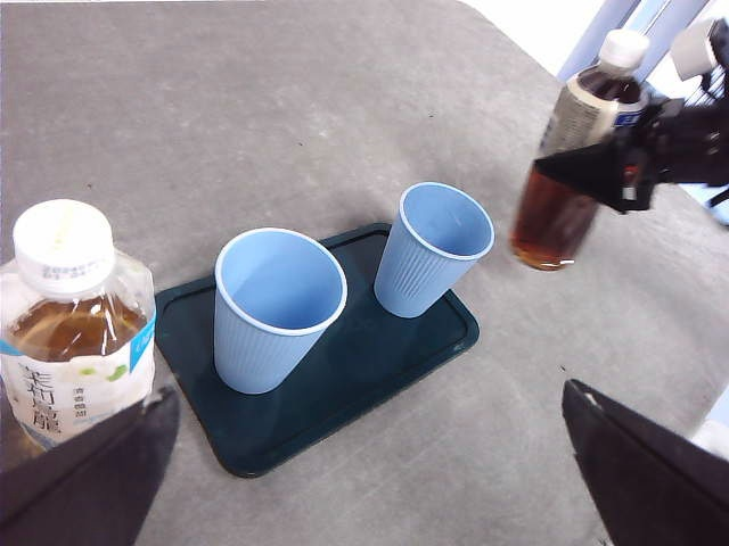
From where the camera stands, is the point at (60, 69) or the point at (706, 348) closer?
Answer:
The point at (60, 69).
How much farther from the camera is the point at (316, 191) than the point at (234, 487)?
Answer:
0.207 m.
Which lies at the greater depth: the point at (656, 292) or the point at (236, 283)?
Answer:
The point at (656, 292).
